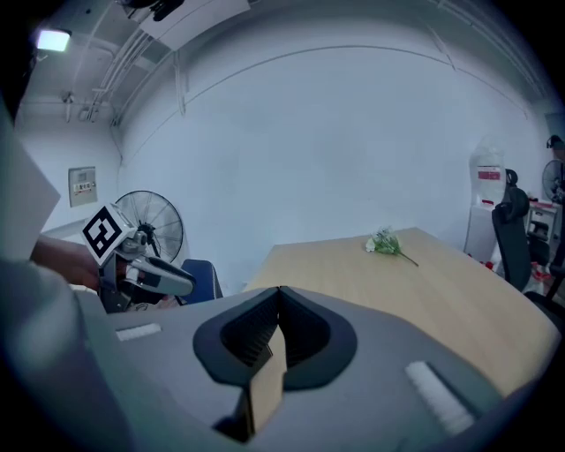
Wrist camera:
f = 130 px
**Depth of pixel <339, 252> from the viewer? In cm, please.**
66.9

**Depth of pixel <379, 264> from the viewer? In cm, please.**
47.8

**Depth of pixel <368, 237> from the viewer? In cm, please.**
74.4

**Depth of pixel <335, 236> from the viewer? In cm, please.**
83.4

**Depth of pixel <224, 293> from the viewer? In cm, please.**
123.3

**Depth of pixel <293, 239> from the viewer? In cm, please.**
91.2

